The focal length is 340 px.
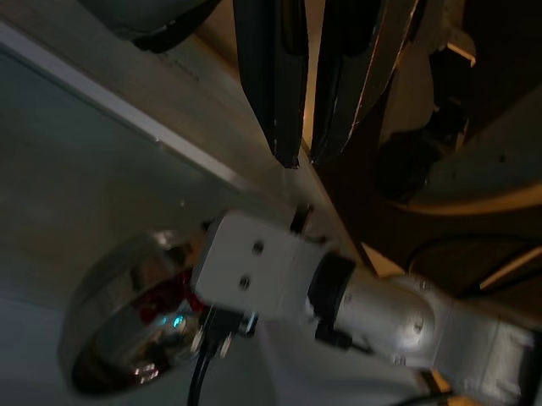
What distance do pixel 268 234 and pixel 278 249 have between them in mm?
11

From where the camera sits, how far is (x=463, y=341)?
191mm

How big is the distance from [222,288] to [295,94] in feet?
0.399

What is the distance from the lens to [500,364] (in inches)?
7.26

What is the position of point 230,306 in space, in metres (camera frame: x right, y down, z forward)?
(-0.021, 0.051, 0.175)

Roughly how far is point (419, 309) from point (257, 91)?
17.1 centimetres

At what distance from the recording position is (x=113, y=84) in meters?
0.243

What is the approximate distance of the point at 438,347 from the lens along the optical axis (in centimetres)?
19.5

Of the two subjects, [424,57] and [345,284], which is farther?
[424,57]

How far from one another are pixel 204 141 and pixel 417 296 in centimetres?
20.7

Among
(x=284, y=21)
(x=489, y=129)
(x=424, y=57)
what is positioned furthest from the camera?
(x=424, y=57)

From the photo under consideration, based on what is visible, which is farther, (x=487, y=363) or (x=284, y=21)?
(x=487, y=363)

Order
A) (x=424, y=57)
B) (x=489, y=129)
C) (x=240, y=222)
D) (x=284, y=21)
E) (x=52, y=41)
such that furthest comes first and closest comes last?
(x=424, y=57)
(x=489, y=129)
(x=52, y=41)
(x=240, y=222)
(x=284, y=21)

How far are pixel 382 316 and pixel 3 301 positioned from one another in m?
0.381

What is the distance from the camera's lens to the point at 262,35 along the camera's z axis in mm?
64

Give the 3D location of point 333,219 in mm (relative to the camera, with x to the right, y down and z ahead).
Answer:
(68, 12, 366)

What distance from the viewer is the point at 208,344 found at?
0.188 metres

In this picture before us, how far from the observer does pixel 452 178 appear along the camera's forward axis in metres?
0.360

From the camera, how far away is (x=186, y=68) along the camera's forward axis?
0.394m

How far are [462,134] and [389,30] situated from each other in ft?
1.414

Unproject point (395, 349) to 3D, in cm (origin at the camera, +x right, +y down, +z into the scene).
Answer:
(7.2, 8.1, 19.2)

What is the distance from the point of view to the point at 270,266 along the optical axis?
183mm

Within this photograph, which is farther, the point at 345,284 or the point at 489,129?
the point at 489,129
